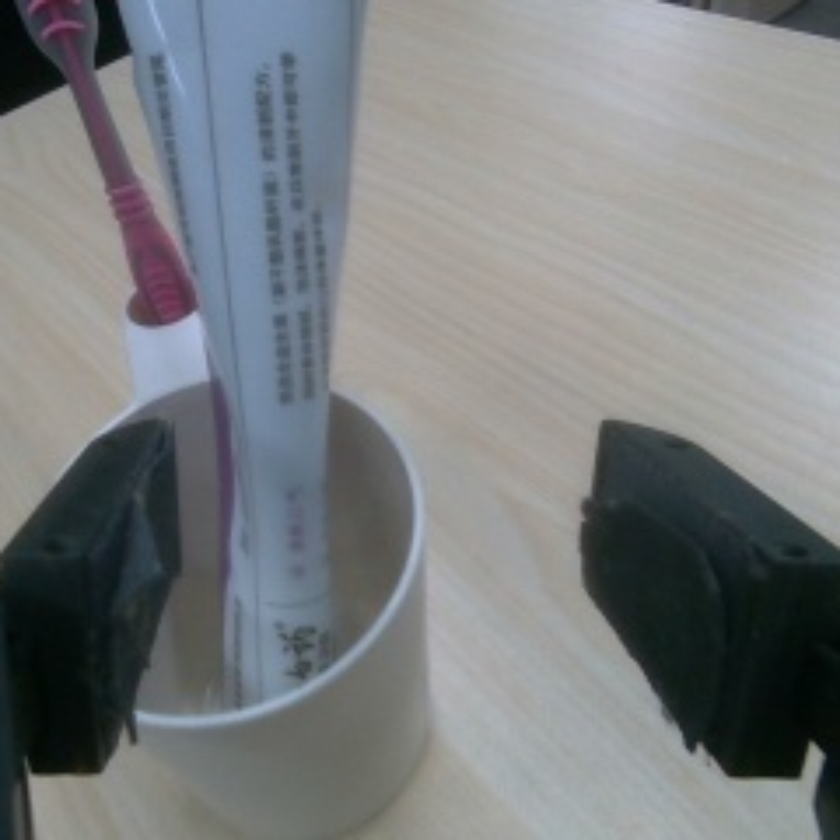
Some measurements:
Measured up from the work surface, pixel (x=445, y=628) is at 0.0cm.
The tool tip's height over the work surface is 12.4cm.
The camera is 21.5cm above the work surface.
